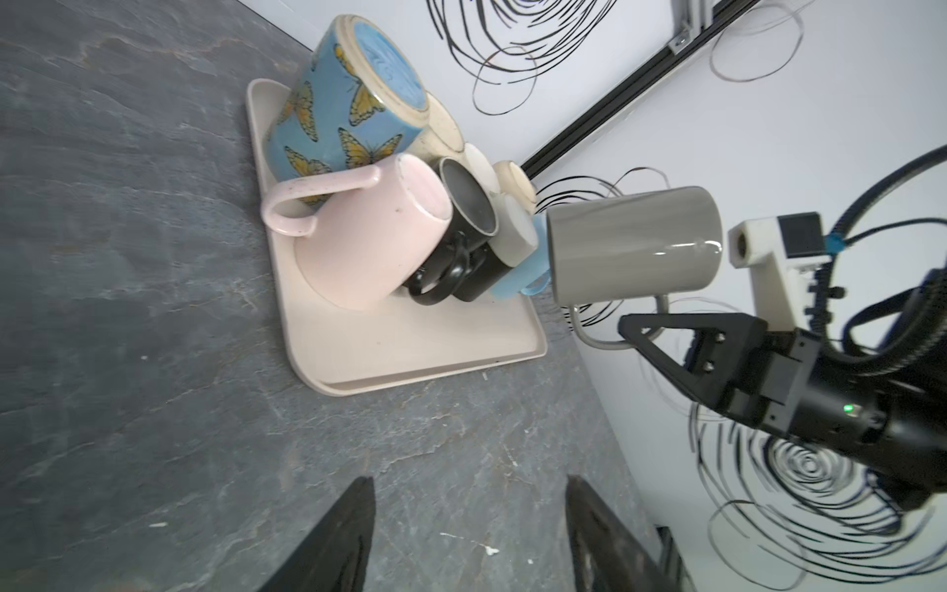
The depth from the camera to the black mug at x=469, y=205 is 0.291 metres.
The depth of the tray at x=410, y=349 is 0.298 metres.
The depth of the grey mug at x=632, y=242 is 0.232 metres.
